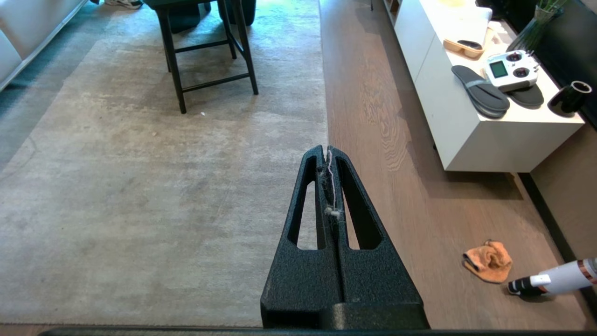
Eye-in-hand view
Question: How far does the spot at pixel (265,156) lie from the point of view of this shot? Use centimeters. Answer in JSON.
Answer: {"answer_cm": 142.5}

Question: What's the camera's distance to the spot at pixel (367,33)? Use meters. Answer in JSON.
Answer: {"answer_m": 2.152}

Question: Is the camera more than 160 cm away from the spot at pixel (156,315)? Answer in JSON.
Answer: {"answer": false}

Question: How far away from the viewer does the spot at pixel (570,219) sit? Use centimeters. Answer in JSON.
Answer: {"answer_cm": 116.7}

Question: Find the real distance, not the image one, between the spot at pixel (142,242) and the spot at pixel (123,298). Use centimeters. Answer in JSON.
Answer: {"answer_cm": 20.5}

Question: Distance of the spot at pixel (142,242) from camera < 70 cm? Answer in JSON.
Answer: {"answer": false}

